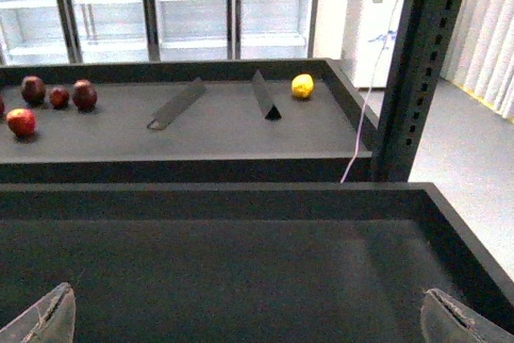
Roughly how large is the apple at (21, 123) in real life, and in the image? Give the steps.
Real size ~ 7.2 cm
Edges: (21, 109), (21, 136)
Size in the image = 136 - 109 = 27 px
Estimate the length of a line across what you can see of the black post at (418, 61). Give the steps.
Real size ~ 7.3 cm
Edges: (393, 53), (439, 68)
Size in the image = sqrt((439 - 393)**2 + (68 - 53)**2) = 48 px
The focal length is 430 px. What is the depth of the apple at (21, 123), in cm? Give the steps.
Distance from the camera = focal length * real size / size in the image = 430 * 7.2 / 27 = 114.7 cm
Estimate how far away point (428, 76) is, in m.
0.661
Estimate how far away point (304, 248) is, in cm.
73.5
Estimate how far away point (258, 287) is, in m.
0.658
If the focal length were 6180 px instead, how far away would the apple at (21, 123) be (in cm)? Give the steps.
Distance from the camera = focal length * real size / size in the image = 6180 * 7.2 / 27 = 1648.0 cm
